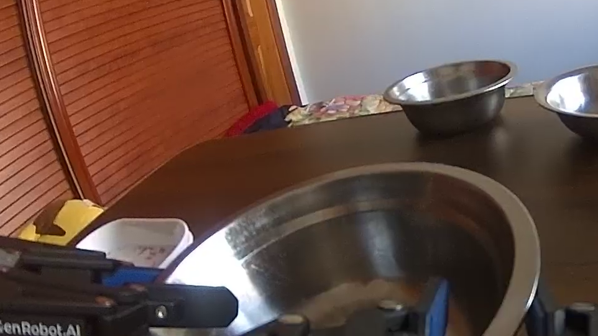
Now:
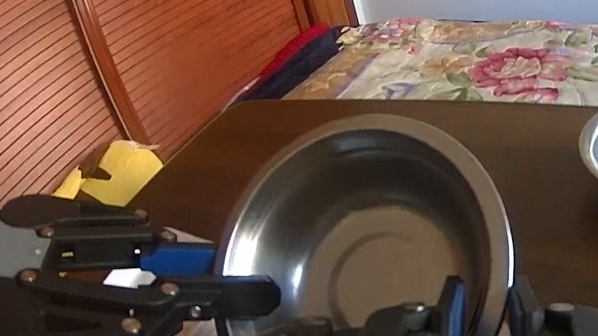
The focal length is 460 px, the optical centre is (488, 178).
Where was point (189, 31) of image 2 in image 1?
[142, 101]
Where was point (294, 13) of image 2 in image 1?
[243, 91]
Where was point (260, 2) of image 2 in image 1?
[210, 78]
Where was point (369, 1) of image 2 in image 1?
[311, 88]
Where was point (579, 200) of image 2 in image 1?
[544, 151]
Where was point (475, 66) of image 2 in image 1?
hidden
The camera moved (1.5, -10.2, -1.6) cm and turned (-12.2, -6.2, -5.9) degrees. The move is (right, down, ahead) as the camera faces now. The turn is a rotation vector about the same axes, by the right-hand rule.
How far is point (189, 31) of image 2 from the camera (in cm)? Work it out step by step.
Match in image 1: (142, 101)
Lens distortion: too large to triangulate
Depth by eye ≈ 93.2 cm
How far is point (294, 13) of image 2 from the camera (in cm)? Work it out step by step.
Match in image 1: (243, 91)
Lens distortion: too large to triangulate
Depth by eye ≈ 128.3 cm
